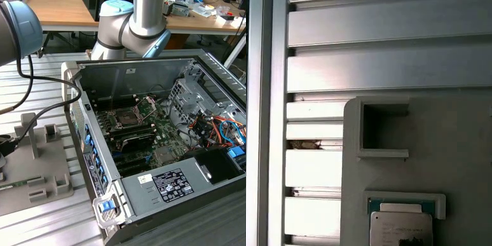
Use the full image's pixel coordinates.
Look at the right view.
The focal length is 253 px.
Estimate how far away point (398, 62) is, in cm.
19.7
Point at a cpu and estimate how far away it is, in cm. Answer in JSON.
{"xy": [397, 231], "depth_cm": 17.4}
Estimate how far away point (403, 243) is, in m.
0.162
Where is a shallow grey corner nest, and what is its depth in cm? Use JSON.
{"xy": [405, 197], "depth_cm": 17.9}
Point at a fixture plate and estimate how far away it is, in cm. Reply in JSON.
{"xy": [473, 190], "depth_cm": 18.0}
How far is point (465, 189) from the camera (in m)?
0.181
